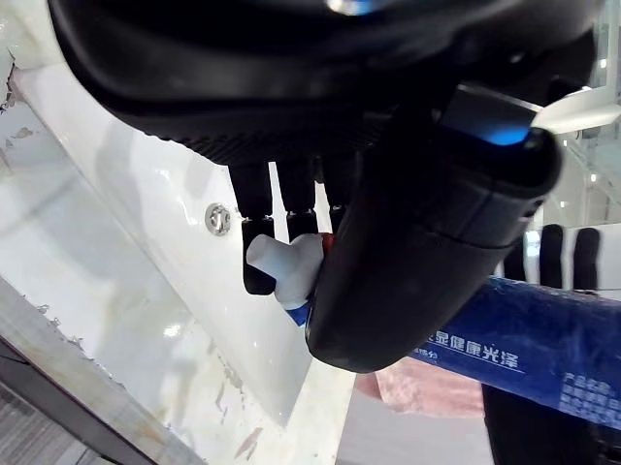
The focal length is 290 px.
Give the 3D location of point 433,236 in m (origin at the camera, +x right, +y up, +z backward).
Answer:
(0.023, 0.001, -0.061)

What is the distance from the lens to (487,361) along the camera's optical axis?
9.5 centimetres

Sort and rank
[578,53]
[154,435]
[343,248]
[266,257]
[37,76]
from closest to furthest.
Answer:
[578,53] < [343,248] < [266,257] < [37,76] < [154,435]

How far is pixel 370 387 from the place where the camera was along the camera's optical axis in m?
0.840

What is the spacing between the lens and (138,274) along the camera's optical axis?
0.265 metres

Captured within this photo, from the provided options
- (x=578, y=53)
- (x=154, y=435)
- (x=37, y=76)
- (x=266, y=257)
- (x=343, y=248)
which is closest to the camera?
(x=578, y=53)

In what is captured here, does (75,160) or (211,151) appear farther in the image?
(75,160)

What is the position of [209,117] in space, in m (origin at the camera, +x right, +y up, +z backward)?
(-0.025, 0.028, -0.065)

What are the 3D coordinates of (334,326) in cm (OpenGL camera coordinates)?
(0.3, -2.5, -8.9)

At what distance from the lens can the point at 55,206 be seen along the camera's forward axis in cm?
21.3

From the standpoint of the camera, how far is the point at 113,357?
0.236 m

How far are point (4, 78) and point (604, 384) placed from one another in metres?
0.341

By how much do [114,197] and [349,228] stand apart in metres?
0.284

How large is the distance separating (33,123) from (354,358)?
0.271 metres

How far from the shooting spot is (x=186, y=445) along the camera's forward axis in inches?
11.45

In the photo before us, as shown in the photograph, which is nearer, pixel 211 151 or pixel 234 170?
pixel 211 151

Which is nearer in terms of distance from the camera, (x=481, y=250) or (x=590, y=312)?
(x=481, y=250)

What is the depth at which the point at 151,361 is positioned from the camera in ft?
0.871

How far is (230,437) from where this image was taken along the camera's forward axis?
342mm

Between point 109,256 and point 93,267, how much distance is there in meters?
0.016

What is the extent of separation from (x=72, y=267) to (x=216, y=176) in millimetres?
255

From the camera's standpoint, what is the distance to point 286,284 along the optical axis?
11.3cm
